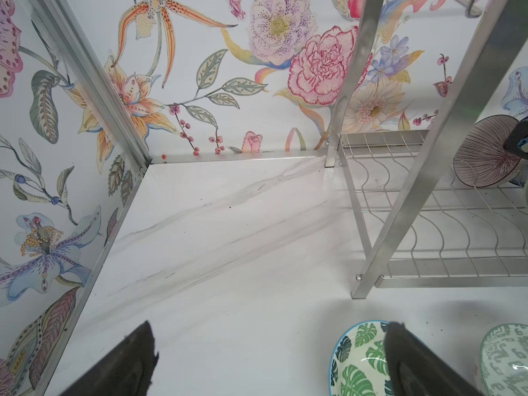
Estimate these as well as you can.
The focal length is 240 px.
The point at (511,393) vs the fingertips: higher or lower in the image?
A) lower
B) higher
A
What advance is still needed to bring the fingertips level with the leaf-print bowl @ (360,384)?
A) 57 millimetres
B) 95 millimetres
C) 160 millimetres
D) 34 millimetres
B
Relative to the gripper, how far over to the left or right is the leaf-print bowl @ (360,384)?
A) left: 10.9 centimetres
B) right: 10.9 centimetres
B
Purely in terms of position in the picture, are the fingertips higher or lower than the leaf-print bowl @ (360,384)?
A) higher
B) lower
A
